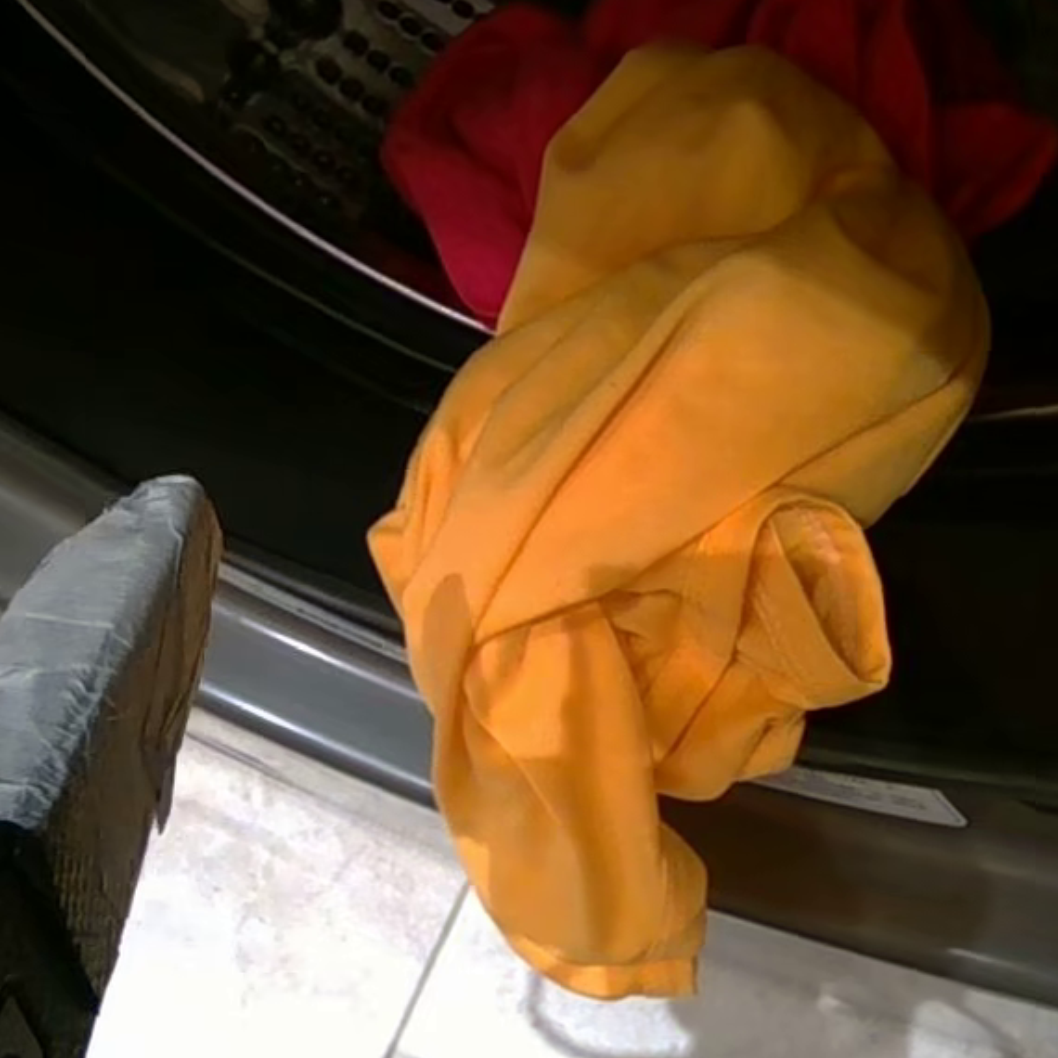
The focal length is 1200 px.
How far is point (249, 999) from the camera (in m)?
0.65
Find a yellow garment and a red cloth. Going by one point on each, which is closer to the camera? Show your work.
Yellow garment: at (713, 392), depth ≈ 25.6 cm
Red cloth: at (524, 67), depth ≈ 34.8 cm
Depths: 25.6 < 34.8
Answer: yellow garment
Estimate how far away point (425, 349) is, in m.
0.36
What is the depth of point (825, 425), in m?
0.26
